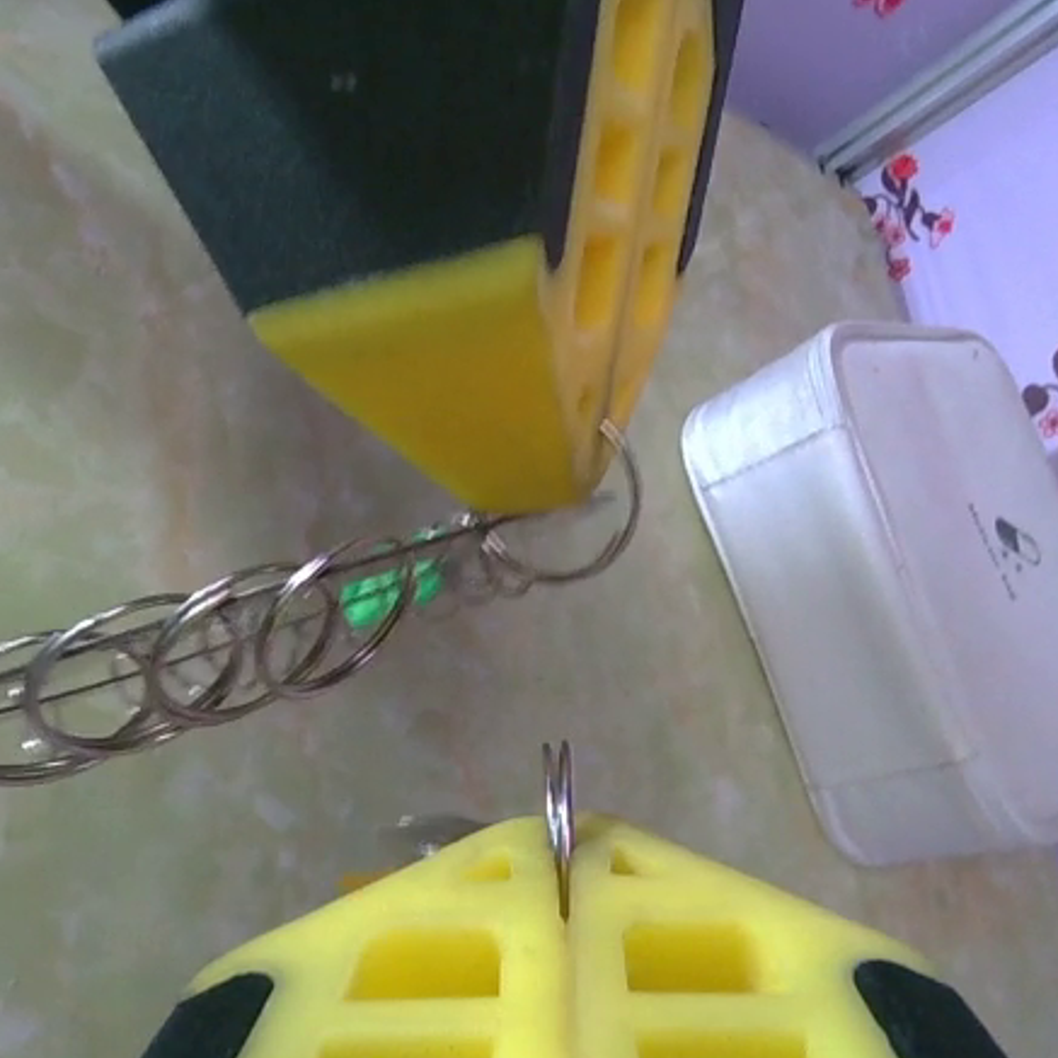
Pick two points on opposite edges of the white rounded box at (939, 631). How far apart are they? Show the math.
Real size ≈ 24.1 cm
Edge pixels: (824, 332), (1021, 845)
Size in pixels = √((1021 - 824)² + (845 - 332)²) = 550 px
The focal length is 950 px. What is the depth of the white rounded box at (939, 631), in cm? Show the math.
Depth = focal length · real size / size in pixels = 950 · 24.1 / 550 = 41.6 cm
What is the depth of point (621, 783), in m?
0.38
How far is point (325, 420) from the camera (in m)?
0.35
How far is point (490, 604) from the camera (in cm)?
37.3
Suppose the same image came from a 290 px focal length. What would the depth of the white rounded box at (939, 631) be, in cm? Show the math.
Depth = focal length · real size / size in pixels = 290 · 24.1 / 550 = 12.7 cm
